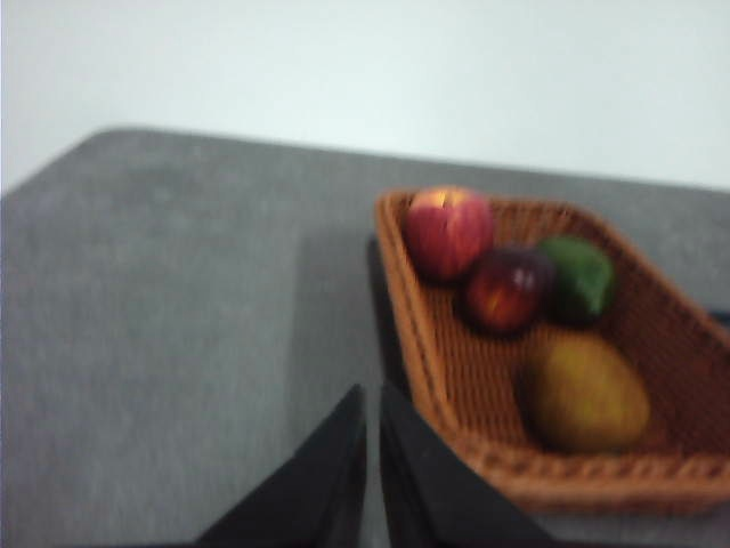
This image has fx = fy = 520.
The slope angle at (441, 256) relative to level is 85°.
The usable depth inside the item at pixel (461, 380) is 0.054 metres.
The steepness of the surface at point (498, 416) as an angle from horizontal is 0°.
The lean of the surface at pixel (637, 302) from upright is 24°.
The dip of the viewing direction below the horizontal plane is 30°.
